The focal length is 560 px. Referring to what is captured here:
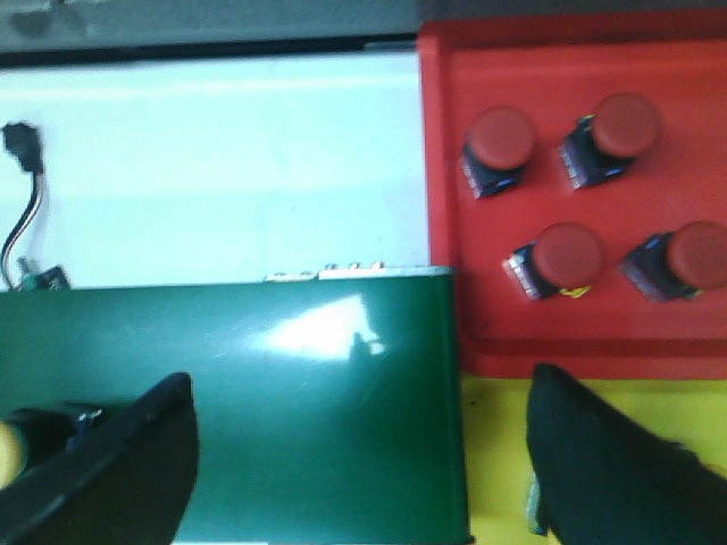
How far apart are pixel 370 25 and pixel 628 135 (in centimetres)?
17.4

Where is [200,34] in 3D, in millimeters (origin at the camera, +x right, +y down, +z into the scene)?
(-111, -157, 394)

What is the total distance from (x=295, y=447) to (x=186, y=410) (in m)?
0.23

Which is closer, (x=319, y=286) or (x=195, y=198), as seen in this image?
(x=319, y=286)

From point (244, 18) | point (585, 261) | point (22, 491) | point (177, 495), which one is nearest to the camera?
point (22, 491)

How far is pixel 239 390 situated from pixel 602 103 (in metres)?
0.27

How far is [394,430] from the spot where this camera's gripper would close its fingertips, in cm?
20.7

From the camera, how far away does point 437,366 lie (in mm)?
314

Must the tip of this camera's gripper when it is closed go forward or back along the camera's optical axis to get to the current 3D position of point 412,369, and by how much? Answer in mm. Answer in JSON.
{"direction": "forward", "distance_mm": 199}

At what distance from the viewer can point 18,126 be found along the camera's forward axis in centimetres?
40.8

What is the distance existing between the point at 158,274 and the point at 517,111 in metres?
0.27

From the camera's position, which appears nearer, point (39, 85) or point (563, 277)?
point (563, 277)

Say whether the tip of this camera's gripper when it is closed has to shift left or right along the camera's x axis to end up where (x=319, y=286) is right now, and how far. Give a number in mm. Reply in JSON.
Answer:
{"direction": "left", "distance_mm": 26}

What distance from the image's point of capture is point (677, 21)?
364 millimetres

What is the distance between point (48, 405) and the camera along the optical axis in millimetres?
326

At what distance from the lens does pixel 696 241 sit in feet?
0.99

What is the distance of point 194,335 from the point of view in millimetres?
326

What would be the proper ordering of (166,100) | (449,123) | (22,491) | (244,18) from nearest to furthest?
(22,491) → (244,18) → (449,123) → (166,100)

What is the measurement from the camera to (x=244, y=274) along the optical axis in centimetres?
39.6

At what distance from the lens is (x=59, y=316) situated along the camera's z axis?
0.33 meters

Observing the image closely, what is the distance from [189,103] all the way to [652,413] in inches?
15.19

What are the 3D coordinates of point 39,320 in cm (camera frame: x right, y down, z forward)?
(-18.8, 3.6, 33.1)

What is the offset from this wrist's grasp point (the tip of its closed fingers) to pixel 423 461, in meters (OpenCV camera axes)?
(0.032, 0.079, 0.192)

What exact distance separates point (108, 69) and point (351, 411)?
31.5 cm

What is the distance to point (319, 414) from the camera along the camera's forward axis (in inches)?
12.48

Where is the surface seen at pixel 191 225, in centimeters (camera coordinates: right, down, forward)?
(-12.2, -2.5, 40.4)

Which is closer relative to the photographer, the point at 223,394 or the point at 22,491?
the point at 22,491
